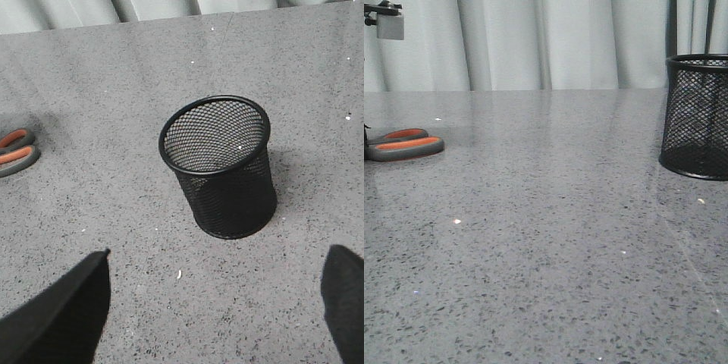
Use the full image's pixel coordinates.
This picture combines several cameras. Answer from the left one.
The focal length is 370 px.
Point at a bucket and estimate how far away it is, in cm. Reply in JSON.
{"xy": [224, 190], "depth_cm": 28.3}
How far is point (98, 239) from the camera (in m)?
0.36
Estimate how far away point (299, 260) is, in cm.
30.8
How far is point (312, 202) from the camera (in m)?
0.34
